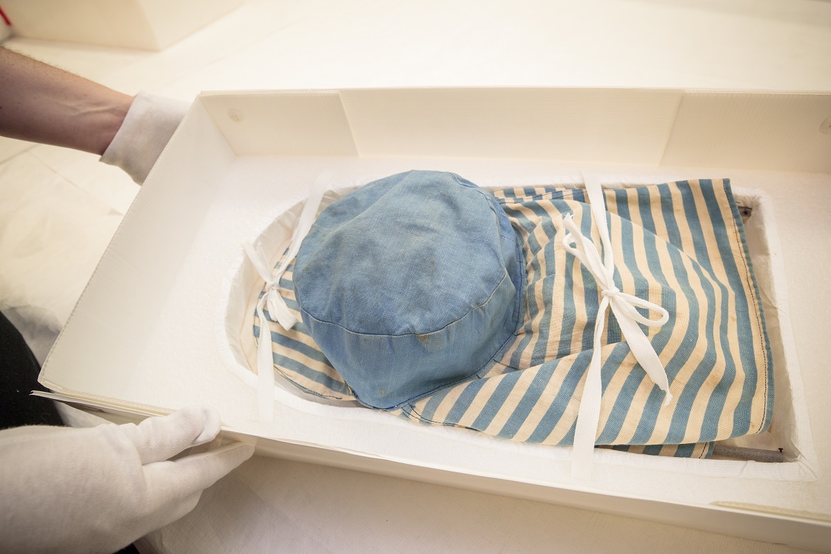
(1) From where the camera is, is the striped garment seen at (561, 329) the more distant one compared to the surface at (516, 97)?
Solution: No
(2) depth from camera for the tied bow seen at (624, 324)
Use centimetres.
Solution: Approximately 47.4 cm.
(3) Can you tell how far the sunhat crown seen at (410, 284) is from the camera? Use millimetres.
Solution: 461 mm.
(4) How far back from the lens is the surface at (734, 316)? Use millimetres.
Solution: That's 505 mm.
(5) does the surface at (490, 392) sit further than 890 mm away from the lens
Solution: No
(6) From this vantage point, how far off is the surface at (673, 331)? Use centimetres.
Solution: I'd say 47.5 cm.
